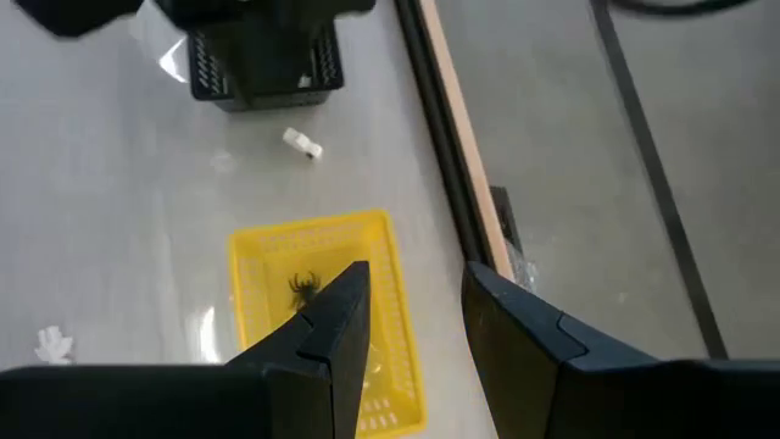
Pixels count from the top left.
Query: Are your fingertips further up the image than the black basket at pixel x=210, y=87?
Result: nope
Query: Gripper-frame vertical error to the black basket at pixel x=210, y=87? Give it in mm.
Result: up by 43 mm
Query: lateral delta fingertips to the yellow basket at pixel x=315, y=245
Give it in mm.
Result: left by 67 mm
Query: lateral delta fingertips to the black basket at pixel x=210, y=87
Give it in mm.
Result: left by 146 mm
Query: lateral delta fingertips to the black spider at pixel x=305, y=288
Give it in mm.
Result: left by 77 mm
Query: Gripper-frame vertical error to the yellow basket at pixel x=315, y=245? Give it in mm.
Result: down by 72 mm
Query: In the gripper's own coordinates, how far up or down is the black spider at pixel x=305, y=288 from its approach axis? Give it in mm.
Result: down by 108 mm
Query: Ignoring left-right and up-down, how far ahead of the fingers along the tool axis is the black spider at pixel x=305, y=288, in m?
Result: 0.180 m
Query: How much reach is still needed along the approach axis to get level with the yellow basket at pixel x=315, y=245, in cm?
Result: 18.4 cm
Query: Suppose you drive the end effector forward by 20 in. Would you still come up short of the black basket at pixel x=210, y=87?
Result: nope
